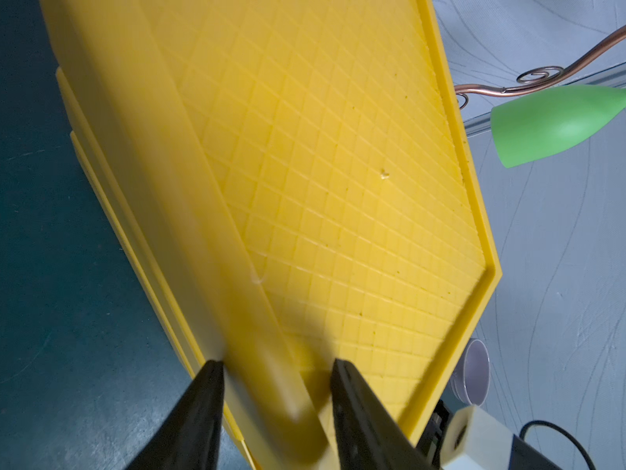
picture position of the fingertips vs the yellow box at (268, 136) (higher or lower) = Lower.
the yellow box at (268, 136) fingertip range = 8 cm.
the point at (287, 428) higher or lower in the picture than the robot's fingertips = Lower.
